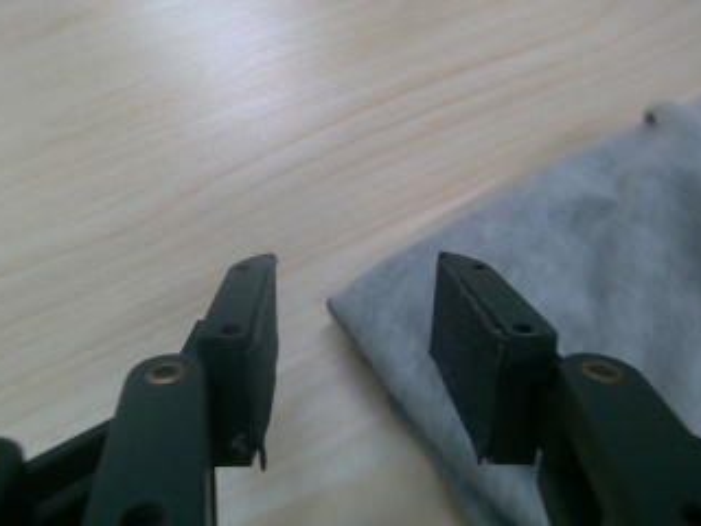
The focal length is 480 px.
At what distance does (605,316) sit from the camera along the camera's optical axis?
0.134 metres

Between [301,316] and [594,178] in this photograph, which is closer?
[301,316]

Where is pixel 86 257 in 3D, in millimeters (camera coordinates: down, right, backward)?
(-2, -84, -144)

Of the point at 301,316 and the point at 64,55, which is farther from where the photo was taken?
the point at 64,55

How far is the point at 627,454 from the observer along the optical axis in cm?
5.6

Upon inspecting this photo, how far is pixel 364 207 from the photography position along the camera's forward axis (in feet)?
0.544

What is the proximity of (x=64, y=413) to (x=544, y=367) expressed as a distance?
11.8cm

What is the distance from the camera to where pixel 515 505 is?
0.095 m

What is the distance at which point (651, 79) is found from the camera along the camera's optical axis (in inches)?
8.52

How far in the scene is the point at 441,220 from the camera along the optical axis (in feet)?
0.547

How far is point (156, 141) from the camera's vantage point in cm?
17.2

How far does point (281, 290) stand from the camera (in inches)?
5.76

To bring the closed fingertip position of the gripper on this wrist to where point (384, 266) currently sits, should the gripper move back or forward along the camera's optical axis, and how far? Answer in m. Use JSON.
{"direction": "forward", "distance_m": 0.036}

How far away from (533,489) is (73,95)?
0.665 ft

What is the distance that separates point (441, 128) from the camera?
0.622ft

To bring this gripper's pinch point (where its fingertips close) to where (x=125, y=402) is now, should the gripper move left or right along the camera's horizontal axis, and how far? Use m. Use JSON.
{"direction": "left", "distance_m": 0.031}

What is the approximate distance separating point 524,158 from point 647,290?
0.068 metres

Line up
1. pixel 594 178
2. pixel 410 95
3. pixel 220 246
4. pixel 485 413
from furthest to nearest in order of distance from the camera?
1. pixel 410 95
2. pixel 594 178
3. pixel 220 246
4. pixel 485 413

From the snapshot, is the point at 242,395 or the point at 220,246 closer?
the point at 242,395

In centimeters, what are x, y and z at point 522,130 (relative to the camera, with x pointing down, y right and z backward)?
(-5.2, 6.7, -19.3)

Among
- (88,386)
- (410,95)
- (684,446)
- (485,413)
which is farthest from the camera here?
(410,95)

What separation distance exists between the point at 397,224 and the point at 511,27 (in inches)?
5.18

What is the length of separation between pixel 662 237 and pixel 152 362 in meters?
0.151

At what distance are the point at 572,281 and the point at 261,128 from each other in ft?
0.394

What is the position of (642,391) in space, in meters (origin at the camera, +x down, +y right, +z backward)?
(0.017, 0.039, -0.066)

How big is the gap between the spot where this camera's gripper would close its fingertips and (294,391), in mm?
38

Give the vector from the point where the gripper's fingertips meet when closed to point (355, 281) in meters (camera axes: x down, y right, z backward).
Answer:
(-0.001, 0.001, -0.035)
